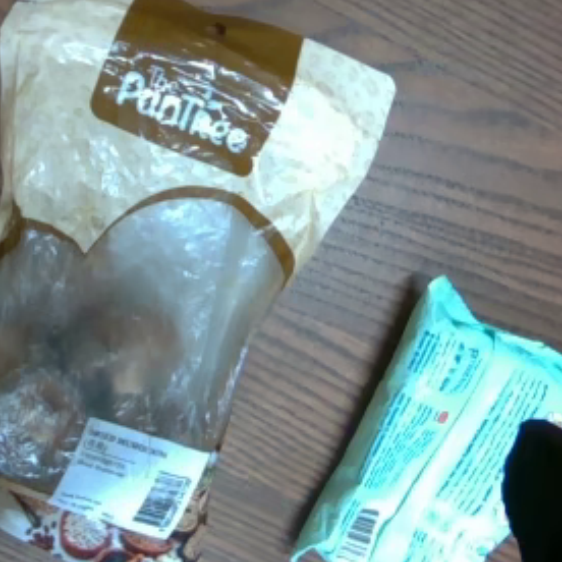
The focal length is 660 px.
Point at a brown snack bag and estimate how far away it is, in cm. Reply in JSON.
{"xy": [194, 123], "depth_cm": 25.2}
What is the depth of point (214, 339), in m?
0.252
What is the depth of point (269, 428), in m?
0.277
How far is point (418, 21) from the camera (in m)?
0.280
